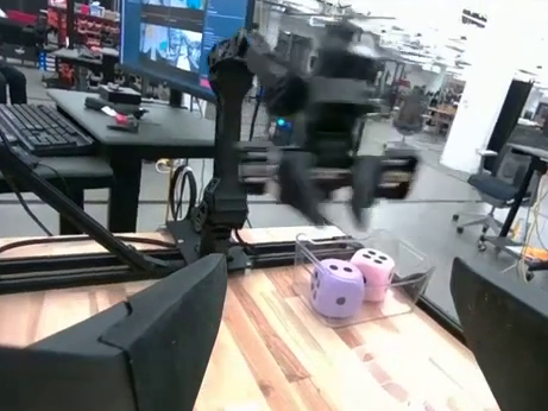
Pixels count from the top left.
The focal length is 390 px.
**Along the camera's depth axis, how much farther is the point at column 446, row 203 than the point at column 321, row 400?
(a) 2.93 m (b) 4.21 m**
(b)

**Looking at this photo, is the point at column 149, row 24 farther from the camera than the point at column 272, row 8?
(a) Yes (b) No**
(b)

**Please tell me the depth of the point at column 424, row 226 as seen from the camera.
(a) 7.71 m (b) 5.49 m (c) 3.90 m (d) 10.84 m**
(c)

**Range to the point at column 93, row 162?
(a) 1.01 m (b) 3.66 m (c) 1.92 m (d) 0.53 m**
(a)

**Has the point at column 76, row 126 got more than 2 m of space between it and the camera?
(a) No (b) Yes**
(a)

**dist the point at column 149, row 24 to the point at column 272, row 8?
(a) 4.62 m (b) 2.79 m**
(a)

